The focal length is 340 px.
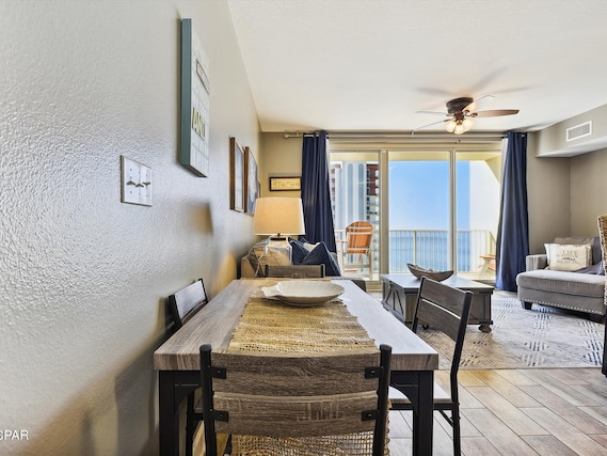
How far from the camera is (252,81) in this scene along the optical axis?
3573 mm

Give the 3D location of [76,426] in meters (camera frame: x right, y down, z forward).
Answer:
(-0.43, 0.38, 0.63)

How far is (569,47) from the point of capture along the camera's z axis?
9.72 ft

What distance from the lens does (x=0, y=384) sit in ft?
1.48

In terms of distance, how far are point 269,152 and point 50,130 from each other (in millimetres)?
5025

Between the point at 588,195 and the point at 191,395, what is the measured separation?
20.9 feet

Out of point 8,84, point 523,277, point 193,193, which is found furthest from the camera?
point 523,277

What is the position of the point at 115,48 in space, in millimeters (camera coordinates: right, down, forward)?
(-440, -419, 777)

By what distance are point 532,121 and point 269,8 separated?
14.6 feet

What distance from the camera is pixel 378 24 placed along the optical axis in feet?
8.43

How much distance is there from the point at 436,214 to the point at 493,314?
2.51 m

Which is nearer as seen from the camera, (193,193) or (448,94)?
(193,193)

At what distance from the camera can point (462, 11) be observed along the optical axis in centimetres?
243

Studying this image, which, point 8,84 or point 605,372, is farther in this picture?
point 605,372

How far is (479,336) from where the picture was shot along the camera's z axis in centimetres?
324

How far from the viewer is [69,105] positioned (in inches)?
24.0

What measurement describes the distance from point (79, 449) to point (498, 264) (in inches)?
234

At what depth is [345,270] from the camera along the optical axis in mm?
6154

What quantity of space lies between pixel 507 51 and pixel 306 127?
111 inches

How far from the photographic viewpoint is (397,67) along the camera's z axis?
330cm

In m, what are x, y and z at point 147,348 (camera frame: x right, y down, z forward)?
(-0.45, 0.35, 0.97)

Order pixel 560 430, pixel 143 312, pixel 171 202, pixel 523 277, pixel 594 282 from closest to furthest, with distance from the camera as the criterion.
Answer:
pixel 143 312 → pixel 171 202 → pixel 560 430 → pixel 594 282 → pixel 523 277

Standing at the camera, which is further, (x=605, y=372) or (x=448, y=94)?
(x=448, y=94)
